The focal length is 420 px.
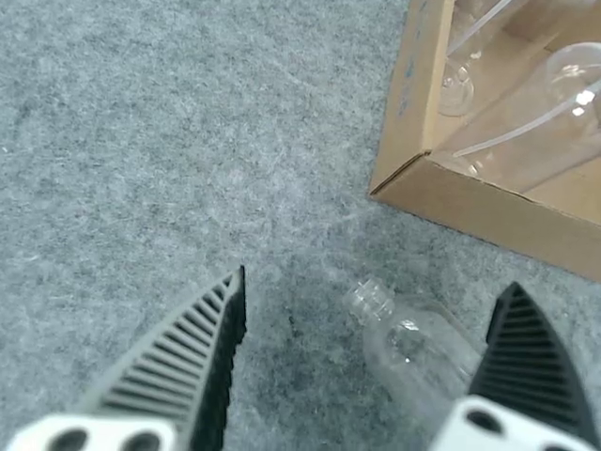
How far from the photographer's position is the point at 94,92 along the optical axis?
0.186 metres

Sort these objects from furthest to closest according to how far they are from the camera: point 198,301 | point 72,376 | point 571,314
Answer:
point 571,314, point 72,376, point 198,301

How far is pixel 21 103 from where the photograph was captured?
17.8 cm

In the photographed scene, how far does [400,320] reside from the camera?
0.184 metres

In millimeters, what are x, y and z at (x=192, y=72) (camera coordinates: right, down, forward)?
(-51, -72, 197)

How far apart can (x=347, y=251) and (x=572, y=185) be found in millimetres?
126

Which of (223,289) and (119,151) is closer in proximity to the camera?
(223,289)

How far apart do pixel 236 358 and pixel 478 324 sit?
108 millimetres

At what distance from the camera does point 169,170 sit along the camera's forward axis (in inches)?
7.20

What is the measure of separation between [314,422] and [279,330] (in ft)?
0.124

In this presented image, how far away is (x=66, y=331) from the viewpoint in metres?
0.159

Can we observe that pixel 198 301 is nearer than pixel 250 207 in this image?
Yes

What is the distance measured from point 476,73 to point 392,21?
5.3 centimetres

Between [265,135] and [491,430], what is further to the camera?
[265,135]

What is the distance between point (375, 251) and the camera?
0.190m

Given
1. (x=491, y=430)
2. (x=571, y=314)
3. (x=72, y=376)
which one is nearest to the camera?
(x=491, y=430)

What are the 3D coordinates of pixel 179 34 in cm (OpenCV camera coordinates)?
(-5.8, -9.2, 20.1)

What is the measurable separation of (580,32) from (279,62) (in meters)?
0.184

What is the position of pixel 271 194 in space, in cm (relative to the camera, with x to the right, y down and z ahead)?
(-1.3, -1.5, 18.9)

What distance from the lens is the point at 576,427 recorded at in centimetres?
7.5

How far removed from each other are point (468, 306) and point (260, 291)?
0.094m

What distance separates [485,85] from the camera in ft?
0.739

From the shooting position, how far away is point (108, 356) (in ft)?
0.522
